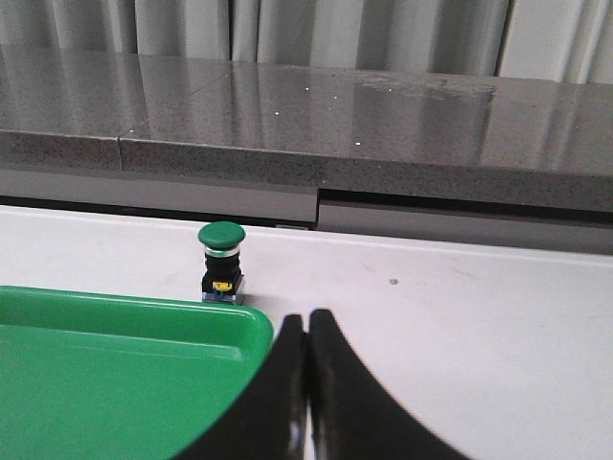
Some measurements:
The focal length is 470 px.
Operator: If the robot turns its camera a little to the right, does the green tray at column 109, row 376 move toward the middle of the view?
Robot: no
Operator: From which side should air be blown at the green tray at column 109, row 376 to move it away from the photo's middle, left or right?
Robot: right
